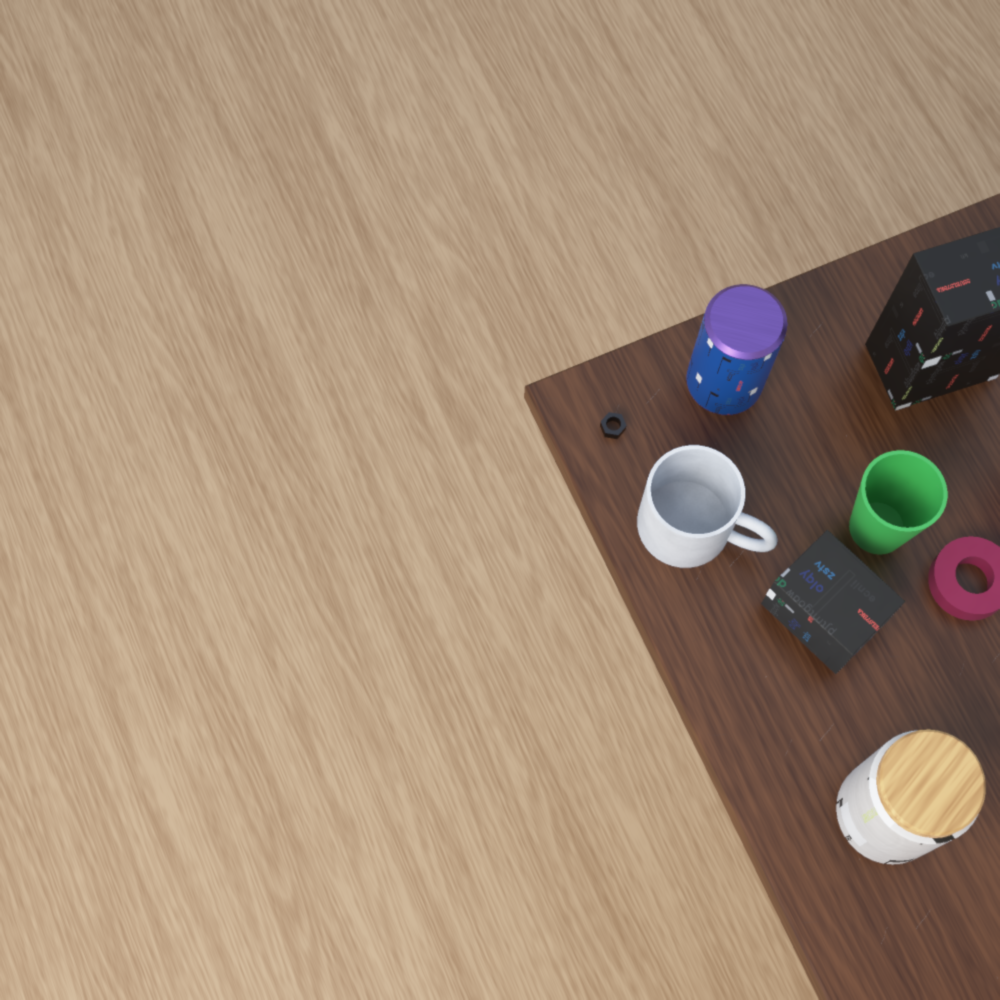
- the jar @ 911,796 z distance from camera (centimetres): 116
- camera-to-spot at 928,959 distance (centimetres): 126
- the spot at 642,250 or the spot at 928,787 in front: spot at 928,787
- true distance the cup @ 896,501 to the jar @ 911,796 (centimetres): 29
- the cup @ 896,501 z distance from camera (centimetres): 137
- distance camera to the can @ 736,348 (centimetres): 130
